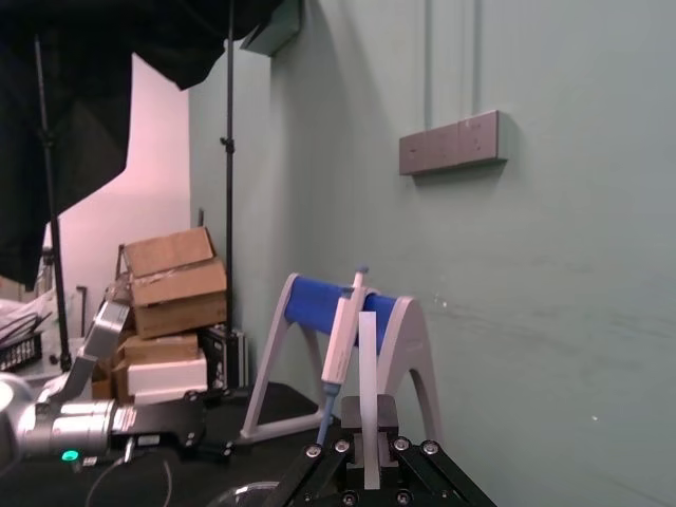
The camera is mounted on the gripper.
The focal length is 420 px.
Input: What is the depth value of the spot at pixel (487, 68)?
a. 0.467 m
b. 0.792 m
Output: b
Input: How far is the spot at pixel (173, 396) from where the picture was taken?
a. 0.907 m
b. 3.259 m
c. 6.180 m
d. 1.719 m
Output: d
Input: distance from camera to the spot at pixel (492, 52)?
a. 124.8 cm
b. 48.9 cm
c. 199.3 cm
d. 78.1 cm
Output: d
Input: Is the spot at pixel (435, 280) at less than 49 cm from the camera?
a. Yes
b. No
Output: b
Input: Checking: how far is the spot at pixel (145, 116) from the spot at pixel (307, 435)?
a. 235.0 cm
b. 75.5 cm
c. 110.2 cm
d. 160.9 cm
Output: a
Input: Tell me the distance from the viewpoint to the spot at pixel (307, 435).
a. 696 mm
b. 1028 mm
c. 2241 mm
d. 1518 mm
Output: a
